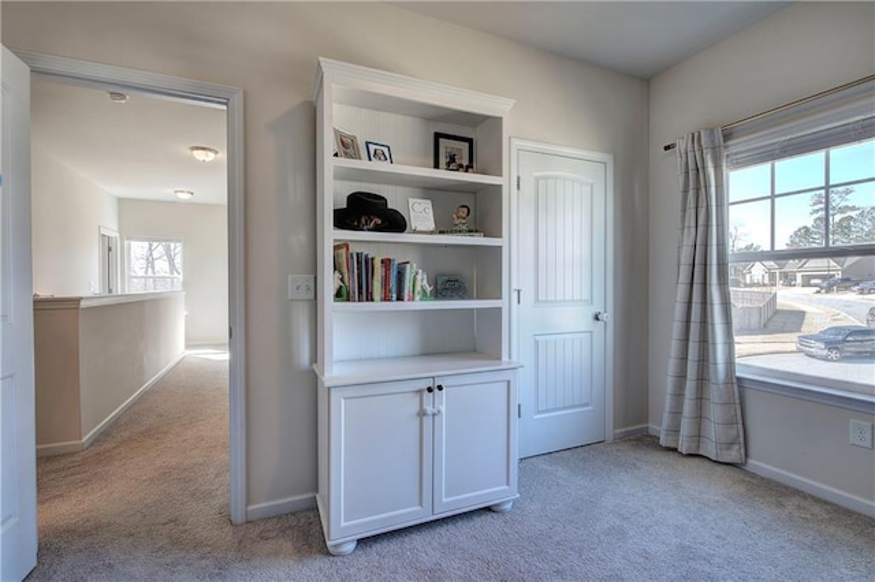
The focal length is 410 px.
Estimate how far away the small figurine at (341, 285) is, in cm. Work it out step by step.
Opposite edges: (341, 273), (341, 300)
Physical span: about 12.8 cm
Span in pixels = 300 - 273 = 27 px
Depth = focal length * physical span / span in pixels = 410 * 12.8 / 27 = 194.4 cm
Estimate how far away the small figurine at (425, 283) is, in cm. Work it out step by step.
Opposite edges: (425, 271), (425, 299)
Physical span: about 14.6 cm
Span in pixels = 299 - 271 = 28 px
Depth = focal length * physical span / span in pixels = 410 * 14.6 / 28 = 213.8 cm
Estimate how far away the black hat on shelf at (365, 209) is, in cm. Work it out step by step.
Opposite edges: (333, 214), (405, 218)
Physical span: about 34.9 cm
Span in pixels = sqrt((405 - 333)^2 + (218 - 214)^2) = 72 px
Depth = focal length * physical span / span in pixels = 410 * 34.9 / 72 = 198.7 cm
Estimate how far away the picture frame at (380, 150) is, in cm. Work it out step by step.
Opposite edges: (366, 151), (391, 152)
Physical span: about 13.2 cm
Span in pixels = sqrt((391 - 366)^2 + (152 - 151)^2) = 25 px
Depth = focal length * physical span / span in pixels = 410 * 13.2 / 25 = 216.5 cm
